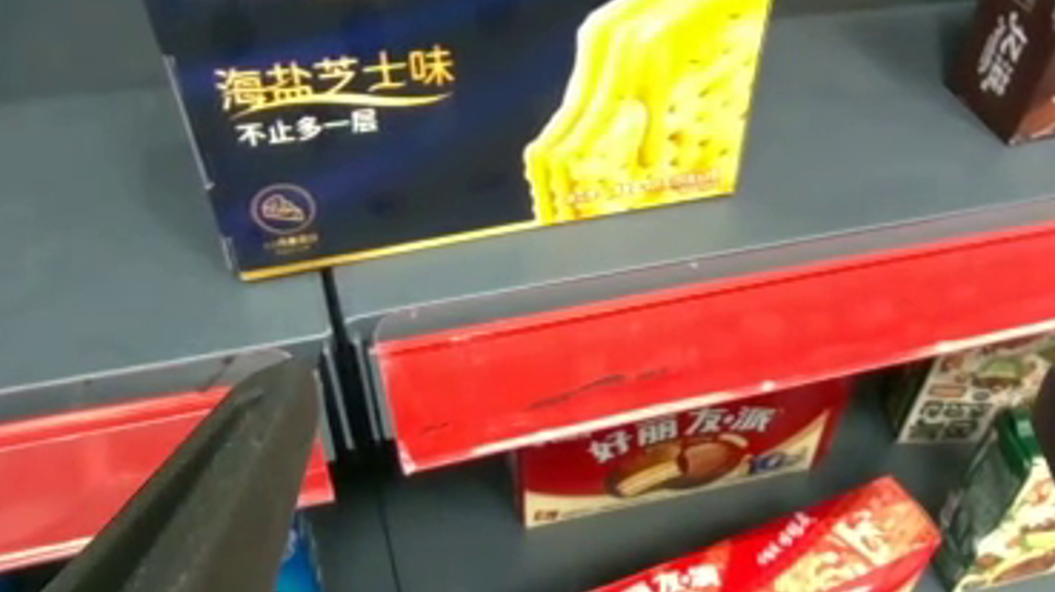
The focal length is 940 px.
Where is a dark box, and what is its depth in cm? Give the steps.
Position in the image: (464, 78)
Edges: (175, 92), (753, 92)
Apparent size = 753 - 175 = 578 px
Actual size: about 16.5 cm
Distance from the camera = focal length * actual size / apparent size = 940 * 16.5 / 578 = 26.8 cm
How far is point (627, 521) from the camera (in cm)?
73.0
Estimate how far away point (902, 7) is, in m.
0.412
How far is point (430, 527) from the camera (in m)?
0.714
